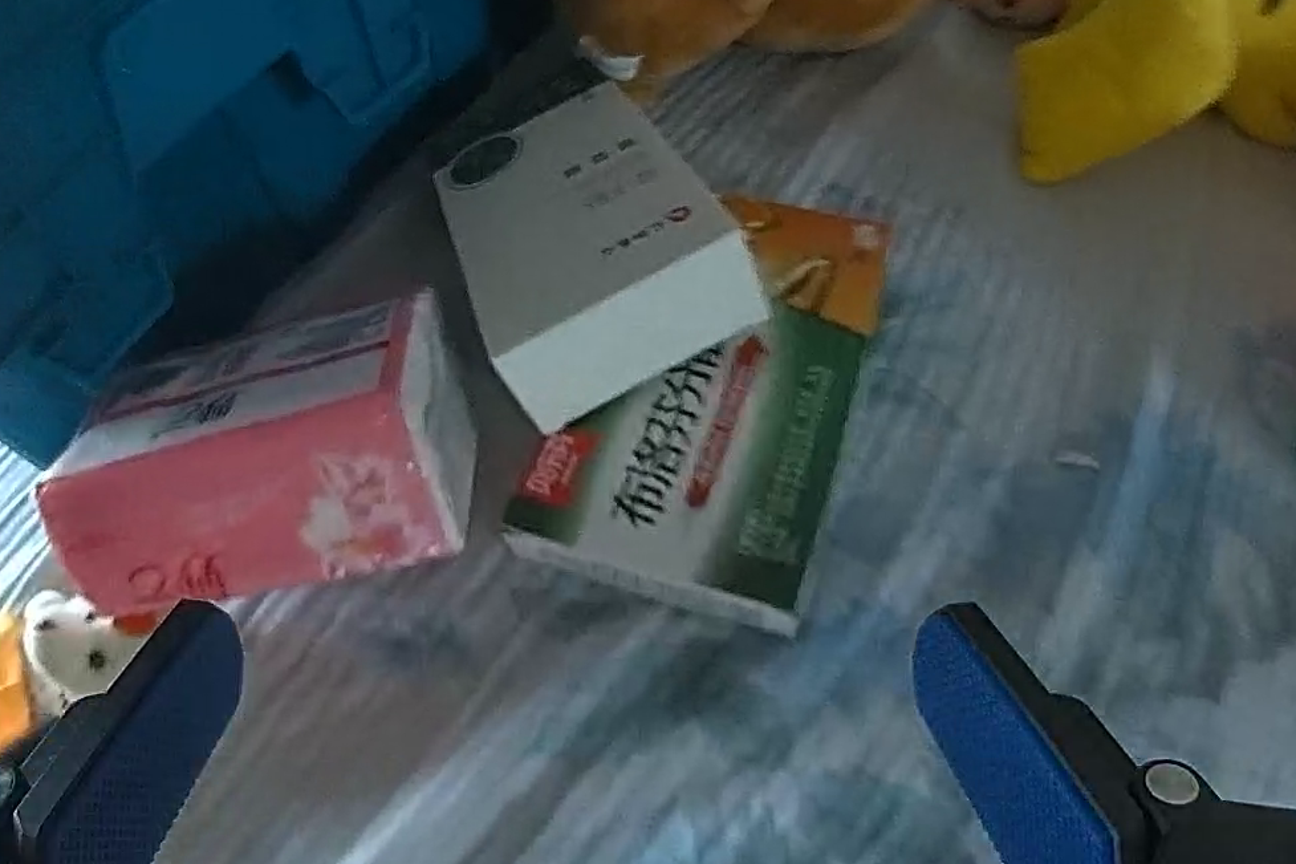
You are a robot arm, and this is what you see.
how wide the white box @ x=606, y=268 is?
Around 76 mm, I'd say.
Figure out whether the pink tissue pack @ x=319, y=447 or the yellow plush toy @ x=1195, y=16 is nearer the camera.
That would be the pink tissue pack.
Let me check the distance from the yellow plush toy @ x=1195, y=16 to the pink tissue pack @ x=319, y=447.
Estimated: 335 mm.
